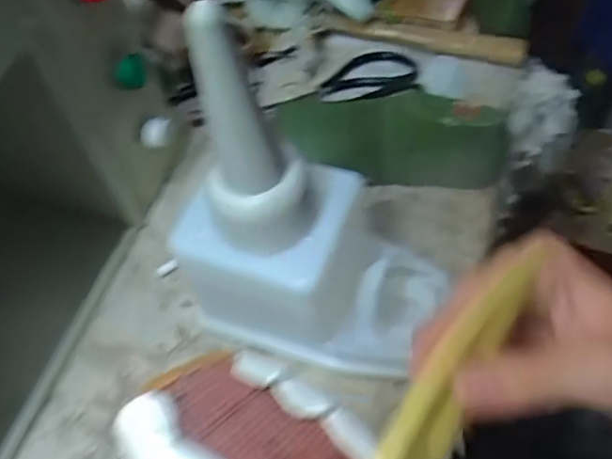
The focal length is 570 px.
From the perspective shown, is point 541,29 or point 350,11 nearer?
point 350,11

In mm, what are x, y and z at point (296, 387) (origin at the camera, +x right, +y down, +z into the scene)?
(-4, 69, 253)

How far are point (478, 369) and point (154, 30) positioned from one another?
54.3 centimetres

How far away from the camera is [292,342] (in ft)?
1.421

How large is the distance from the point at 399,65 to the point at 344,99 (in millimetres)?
69

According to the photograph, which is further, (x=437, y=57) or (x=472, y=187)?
(x=437, y=57)

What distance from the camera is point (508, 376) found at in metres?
0.231

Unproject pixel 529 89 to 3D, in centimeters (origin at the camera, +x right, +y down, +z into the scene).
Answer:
(22.5, -14.1, 57.7)

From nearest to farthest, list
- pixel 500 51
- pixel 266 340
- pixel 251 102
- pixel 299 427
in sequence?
pixel 299 427 < pixel 251 102 < pixel 266 340 < pixel 500 51

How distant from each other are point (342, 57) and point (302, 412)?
1.441 feet

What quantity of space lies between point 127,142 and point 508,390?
0.355m

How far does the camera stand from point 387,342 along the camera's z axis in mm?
416

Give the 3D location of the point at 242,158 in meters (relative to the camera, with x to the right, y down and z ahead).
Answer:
(-0.038, -0.042, 0.333)

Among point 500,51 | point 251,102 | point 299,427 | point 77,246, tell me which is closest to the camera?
point 299,427

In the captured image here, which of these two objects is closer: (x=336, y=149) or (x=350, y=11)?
(x=336, y=149)

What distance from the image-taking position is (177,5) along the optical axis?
59.9 cm

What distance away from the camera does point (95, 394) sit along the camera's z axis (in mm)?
441

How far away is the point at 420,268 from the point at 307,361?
0.110 metres

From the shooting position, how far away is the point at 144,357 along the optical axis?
459 mm

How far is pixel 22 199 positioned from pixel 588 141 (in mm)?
820

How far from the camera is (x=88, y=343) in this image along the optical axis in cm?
46.7

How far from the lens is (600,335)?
0.240 metres

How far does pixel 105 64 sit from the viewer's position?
413mm
